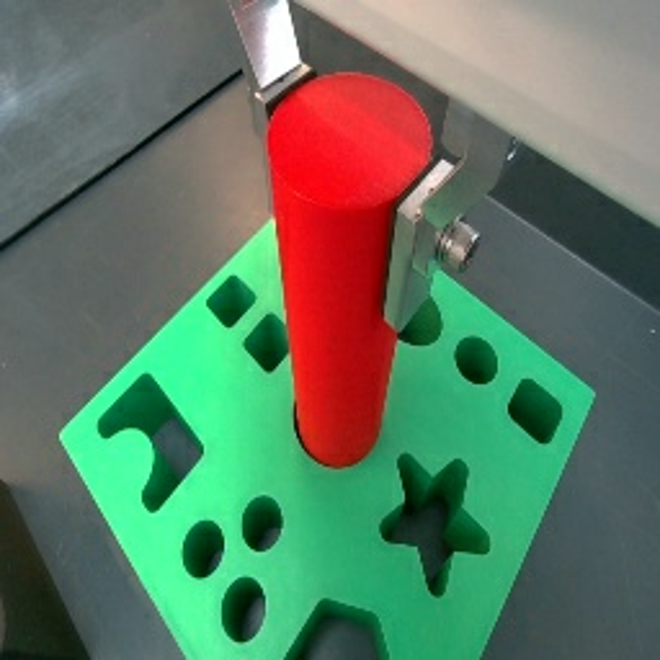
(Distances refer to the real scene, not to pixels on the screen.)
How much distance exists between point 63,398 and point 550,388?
1.102 ft

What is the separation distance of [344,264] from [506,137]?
49 millimetres

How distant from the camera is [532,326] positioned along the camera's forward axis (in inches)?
12.49

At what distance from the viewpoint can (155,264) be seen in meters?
0.351

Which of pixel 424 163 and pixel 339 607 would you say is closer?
pixel 424 163

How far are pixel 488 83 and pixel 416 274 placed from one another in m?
0.053

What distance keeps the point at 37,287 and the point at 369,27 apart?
1.195 ft

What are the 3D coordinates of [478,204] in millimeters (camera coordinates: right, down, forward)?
(146, -88, 376)

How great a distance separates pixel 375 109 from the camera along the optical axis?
122mm

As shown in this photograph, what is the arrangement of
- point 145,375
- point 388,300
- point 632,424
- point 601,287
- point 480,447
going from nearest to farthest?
point 388,300 → point 480,447 → point 145,375 → point 632,424 → point 601,287

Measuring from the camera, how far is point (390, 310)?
13.1 cm

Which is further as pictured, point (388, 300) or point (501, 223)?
point (501, 223)

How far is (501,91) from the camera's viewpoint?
70mm

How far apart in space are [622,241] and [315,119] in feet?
1.015

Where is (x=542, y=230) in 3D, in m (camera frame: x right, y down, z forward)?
(0.197, -0.067, 0.358)

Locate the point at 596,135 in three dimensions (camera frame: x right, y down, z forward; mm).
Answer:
(43, -23, 62)

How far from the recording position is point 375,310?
0.136m

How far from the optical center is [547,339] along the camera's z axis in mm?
312

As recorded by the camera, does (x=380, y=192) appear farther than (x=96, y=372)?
No

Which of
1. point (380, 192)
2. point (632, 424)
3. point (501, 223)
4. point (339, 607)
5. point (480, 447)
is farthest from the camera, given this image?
point (501, 223)

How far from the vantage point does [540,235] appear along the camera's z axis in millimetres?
357

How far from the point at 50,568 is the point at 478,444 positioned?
0.877 ft

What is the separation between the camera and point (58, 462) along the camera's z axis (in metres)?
0.278
